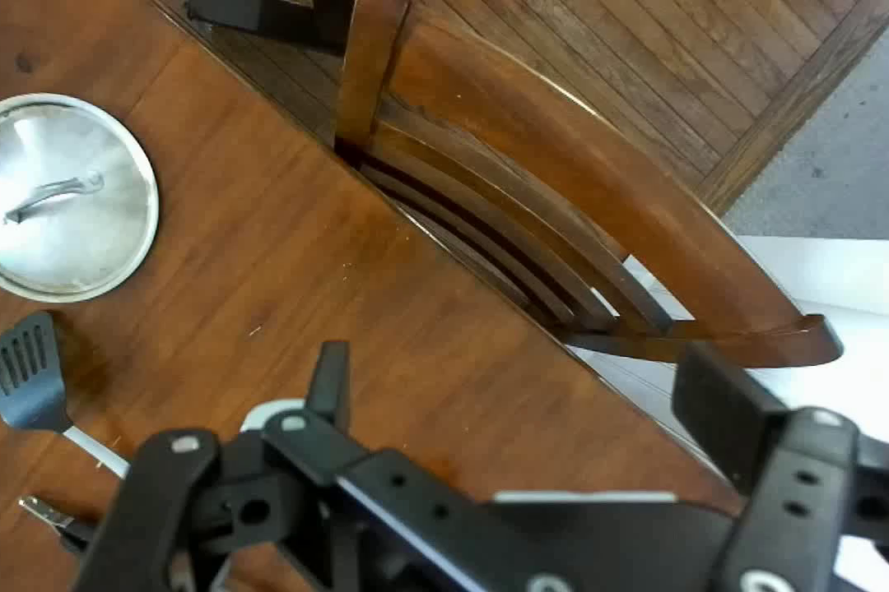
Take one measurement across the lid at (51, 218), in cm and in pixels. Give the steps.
Real size ≈ 19.0 cm
Edge pixels: (51, 94), (51, 302)
Size in pixels = 302 - 94 = 208 px
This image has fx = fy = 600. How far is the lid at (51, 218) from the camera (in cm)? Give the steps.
Distance from the camera = focal length × real size / size in pixels = 600 × 19.0 / 208 = 54.8 cm
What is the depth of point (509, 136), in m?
0.45
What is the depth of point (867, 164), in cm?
147.4
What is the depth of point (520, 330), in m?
0.62
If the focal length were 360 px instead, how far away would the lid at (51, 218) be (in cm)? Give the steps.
Distance from the camera = focal length × real size / size in pixels = 360 × 19.0 / 208 = 32.9 cm
